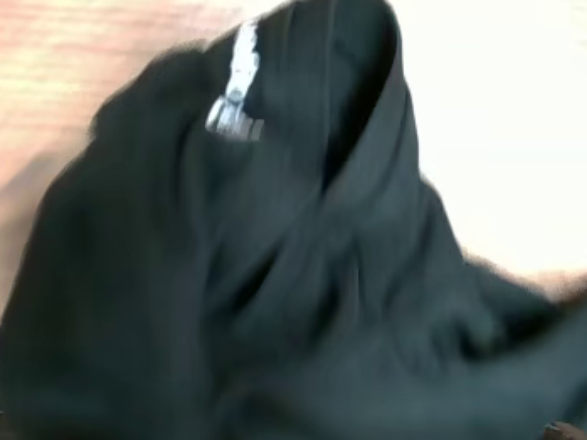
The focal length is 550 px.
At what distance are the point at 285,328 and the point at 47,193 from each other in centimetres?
9.9

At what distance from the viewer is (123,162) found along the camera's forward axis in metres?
0.19

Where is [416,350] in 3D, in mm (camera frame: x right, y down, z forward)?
(48, 51, 212)

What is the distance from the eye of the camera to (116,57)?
7.56 inches

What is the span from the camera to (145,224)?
0.625 feet

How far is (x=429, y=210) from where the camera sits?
210mm

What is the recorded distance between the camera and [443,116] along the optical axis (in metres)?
0.21

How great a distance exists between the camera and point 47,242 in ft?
0.62

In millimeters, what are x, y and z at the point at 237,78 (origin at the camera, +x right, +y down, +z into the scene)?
(-19, -49, 193)

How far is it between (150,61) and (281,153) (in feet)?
0.18

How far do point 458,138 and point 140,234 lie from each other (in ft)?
0.40

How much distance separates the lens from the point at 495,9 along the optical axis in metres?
0.21

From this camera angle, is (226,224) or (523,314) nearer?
(226,224)

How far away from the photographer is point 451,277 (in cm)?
21.3

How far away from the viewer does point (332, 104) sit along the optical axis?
0.654 feet

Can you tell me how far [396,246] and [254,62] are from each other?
84 mm

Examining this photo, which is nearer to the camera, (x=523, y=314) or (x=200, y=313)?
(x=200, y=313)

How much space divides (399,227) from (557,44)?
3.58 inches

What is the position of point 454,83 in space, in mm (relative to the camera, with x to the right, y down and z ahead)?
(60, -51, 208)

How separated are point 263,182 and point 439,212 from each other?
2.73 inches
